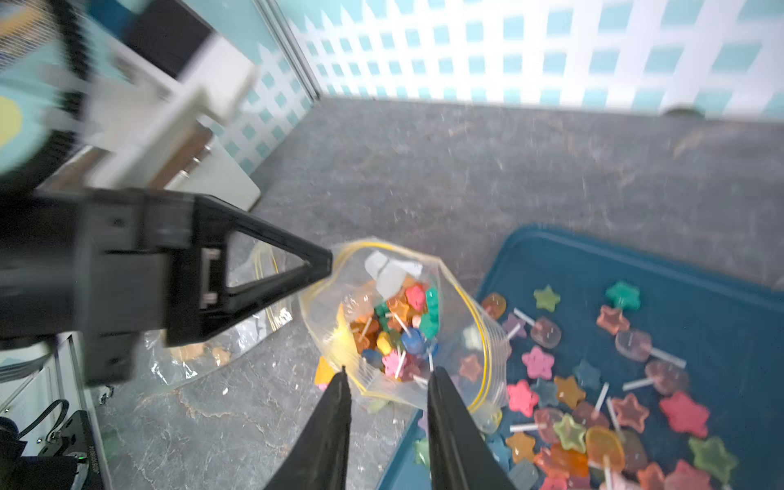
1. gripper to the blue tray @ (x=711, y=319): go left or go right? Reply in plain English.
I'm going with right.
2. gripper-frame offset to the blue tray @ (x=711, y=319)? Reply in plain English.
Move 10.6 inches right, 2.8 inches down and 4.5 inches forward.
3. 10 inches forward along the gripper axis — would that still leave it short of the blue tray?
No
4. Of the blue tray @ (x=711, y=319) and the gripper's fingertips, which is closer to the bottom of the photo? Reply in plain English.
The gripper's fingertips are nearer the bottom of the photo than the blue tray @ (x=711, y=319).
